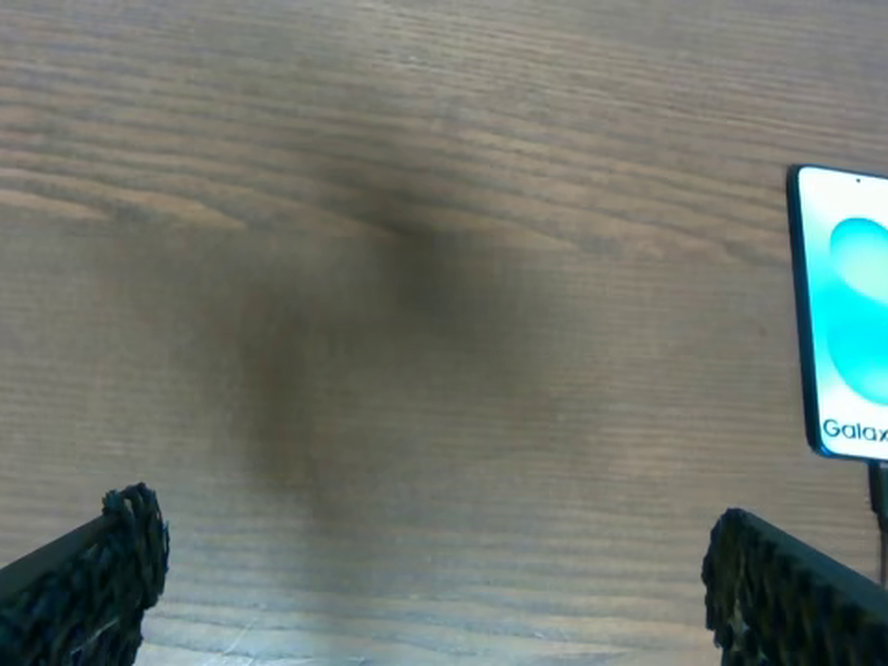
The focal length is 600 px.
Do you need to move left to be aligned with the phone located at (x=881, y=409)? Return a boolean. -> false
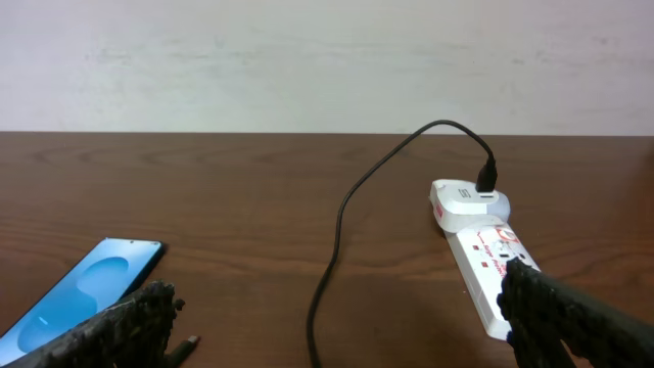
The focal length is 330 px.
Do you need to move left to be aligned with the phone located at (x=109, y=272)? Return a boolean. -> true
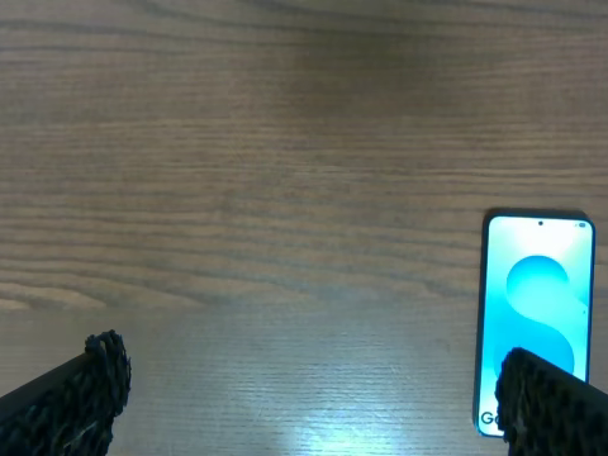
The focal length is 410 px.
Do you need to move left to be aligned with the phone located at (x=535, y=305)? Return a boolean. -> false
